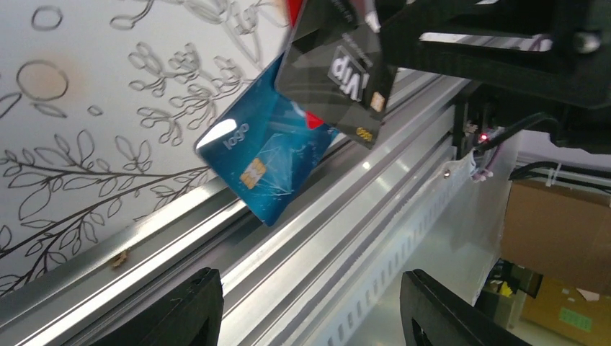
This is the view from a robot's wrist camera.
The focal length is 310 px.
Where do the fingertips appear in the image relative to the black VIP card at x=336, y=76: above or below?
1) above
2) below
2
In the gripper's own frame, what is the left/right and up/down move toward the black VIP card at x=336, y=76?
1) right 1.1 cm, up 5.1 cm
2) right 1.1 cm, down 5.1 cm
1
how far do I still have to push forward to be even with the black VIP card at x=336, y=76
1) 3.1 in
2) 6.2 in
1
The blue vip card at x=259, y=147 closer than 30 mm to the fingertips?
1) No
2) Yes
1
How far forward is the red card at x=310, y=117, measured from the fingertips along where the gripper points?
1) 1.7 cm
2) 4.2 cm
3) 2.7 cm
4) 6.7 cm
4
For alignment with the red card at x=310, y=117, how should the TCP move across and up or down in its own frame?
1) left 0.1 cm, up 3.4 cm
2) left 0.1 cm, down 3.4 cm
1
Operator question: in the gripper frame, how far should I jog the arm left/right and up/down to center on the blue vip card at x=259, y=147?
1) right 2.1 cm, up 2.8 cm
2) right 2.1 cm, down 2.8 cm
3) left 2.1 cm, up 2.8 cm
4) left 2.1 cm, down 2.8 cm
3
